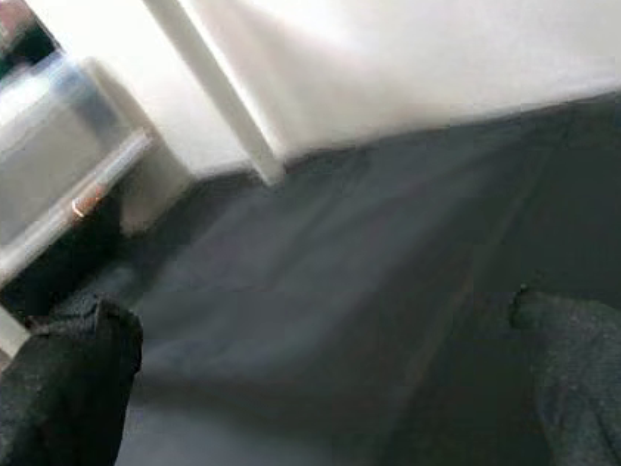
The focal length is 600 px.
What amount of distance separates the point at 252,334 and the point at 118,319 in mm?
430

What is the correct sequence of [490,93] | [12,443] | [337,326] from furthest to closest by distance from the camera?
1. [490,93]
2. [337,326]
3. [12,443]

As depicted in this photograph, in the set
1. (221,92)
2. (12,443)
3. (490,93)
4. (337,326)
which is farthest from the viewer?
(221,92)

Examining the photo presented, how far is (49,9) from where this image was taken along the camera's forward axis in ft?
3.095

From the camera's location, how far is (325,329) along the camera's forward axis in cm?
46.0

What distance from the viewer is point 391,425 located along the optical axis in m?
0.336

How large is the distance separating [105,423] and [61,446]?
1.3cm

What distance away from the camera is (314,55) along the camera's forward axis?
0.755m

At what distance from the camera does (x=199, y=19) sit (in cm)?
82.1

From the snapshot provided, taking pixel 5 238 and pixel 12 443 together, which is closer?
pixel 12 443

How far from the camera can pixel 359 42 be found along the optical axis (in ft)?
2.278

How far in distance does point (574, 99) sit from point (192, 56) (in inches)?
19.26

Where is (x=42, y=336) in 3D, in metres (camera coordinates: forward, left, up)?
(0.079, 0.036, -0.014)

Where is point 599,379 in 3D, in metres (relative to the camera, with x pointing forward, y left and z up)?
(0.079, -0.038, -0.019)

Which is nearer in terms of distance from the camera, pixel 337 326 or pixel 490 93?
pixel 337 326

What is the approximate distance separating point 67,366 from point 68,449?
10mm

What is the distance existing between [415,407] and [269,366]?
15.2cm

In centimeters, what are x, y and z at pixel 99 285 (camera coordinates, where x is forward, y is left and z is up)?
(88.0, 31.4, -7.9)

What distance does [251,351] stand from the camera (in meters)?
0.493

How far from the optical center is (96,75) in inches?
37.02

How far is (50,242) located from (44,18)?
0.382 meters

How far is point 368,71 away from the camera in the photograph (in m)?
0.718

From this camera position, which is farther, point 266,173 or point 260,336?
point 266,173
